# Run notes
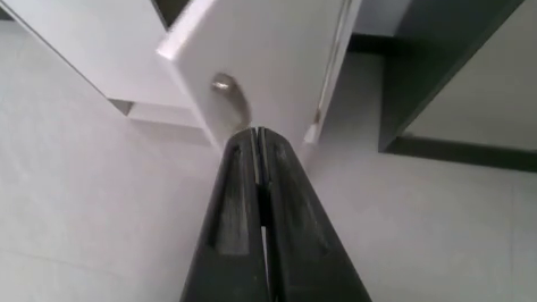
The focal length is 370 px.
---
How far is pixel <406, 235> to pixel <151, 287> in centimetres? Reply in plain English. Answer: 72.5 centimetres or so.
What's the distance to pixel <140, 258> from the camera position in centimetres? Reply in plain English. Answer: The camera is 102.9 centimetres from pixel <140, 258>.
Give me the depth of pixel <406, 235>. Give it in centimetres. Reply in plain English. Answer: Close to 105.3 centimetres.
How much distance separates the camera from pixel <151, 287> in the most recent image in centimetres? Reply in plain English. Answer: I'd estimate 100.6 centimetres.
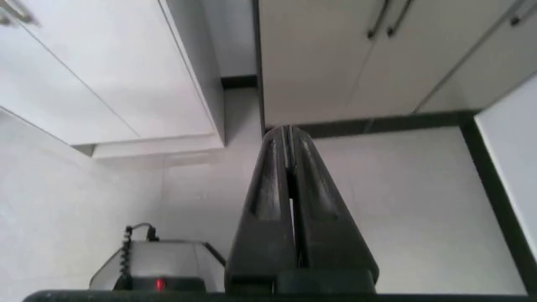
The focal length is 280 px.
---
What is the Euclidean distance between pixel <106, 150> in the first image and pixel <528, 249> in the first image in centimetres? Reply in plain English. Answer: It's about 122.3 centimetres.
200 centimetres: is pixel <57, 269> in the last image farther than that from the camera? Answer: nope
